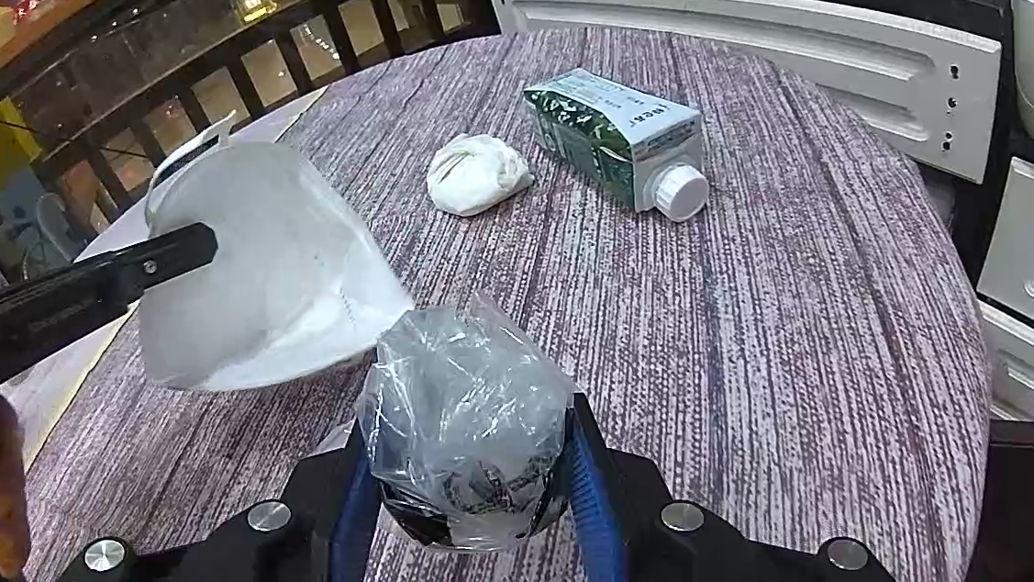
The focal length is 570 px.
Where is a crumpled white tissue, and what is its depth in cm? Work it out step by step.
Location: (477, 173)
Edges: (428, 197), (515, 149)
Apparent size = sqrt((515 - 428)^2 + (197 - 149)^2) = 99 px
True size: about 6.1 cm
Distance from the camera = focal length * true size / apparent size = 570 * 6.1 / 99 = 35.1 cm
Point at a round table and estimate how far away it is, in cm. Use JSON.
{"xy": [797, 368], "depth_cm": 18.9}
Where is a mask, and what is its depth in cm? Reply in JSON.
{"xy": [275, 274], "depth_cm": 24.5}
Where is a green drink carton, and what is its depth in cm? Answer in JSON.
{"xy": [616, 136], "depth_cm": 26.1}
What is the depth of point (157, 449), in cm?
26.4
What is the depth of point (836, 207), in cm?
24.3
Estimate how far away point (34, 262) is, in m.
0.930
